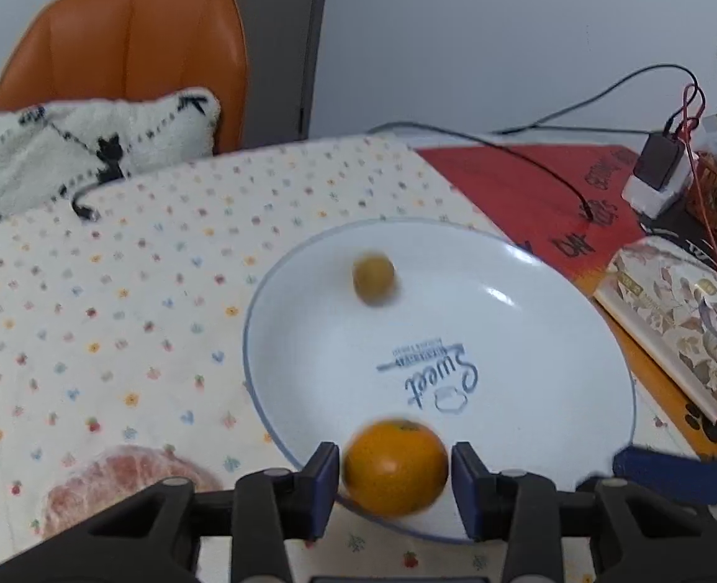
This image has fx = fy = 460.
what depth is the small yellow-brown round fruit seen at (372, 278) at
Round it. About 27 centimetres from the camera.
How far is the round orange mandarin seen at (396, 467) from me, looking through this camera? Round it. The round orange mandarin seen at (396, 467) sits about 13 centimetres away.
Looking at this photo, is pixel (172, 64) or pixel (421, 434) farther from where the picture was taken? Pixel (172, 64), I'd say.
